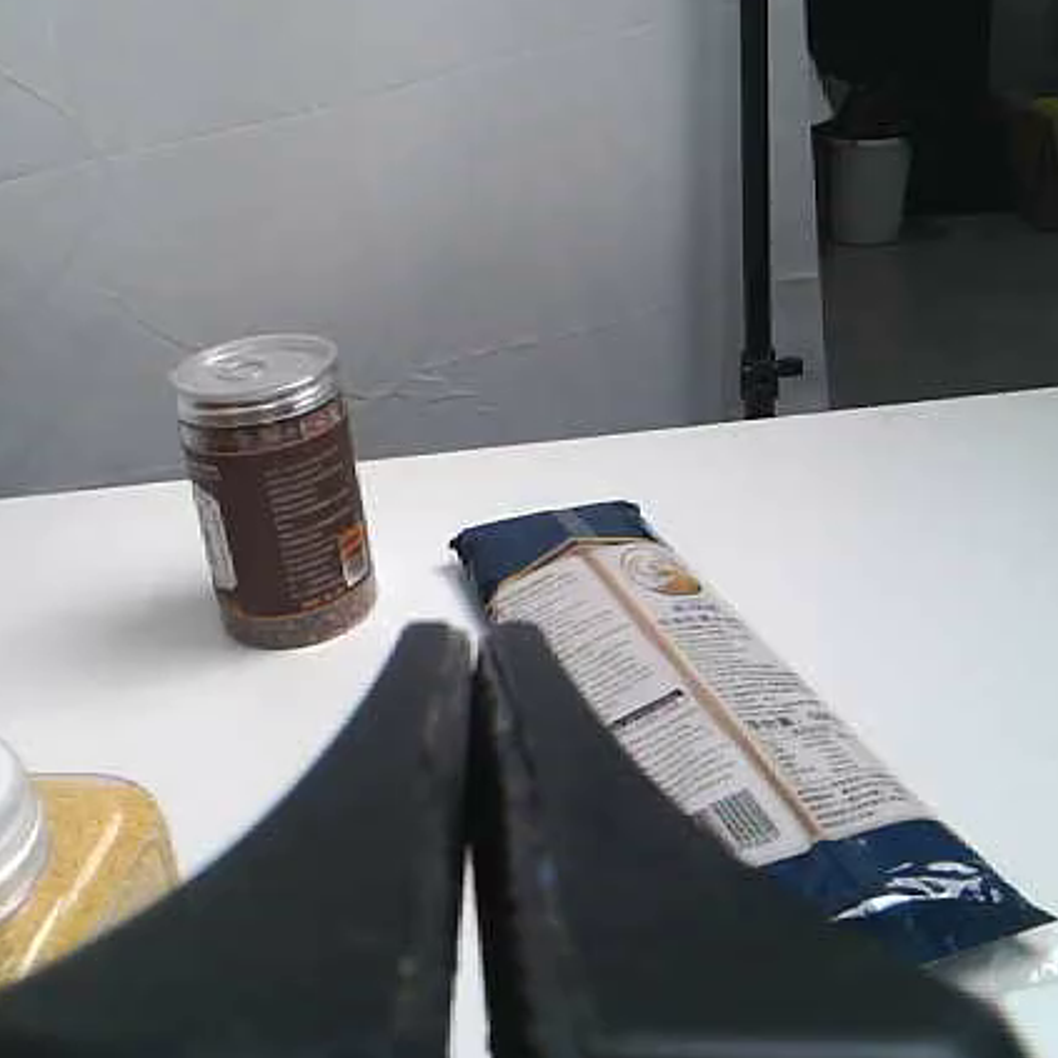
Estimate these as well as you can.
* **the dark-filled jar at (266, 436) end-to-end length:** 13.6cm
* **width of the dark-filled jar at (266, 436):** 6.8cm
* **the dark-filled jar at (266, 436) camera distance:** 50.4cm
